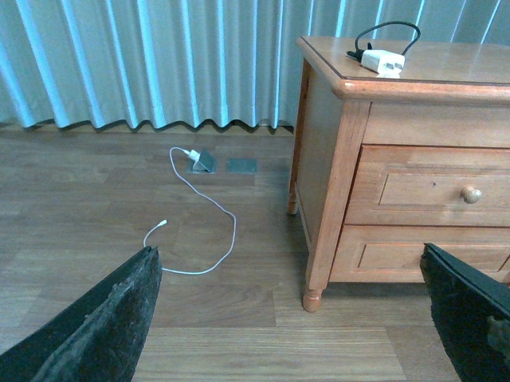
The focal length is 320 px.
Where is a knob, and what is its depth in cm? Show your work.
Pixel: (470, 194)
Opposite edges: (462, 192), (479, 199)
Apparent span = √((479 − 462)² + (199 − 192)²) = 18 px
True span ≈ 2.8 cm
Depth = focal length × true span ÷ apparent span = 320 × 2.8 ÷ 18 = 49.8 cm
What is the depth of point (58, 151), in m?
1.354
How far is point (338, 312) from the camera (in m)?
0.708
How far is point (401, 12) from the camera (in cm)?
125.8
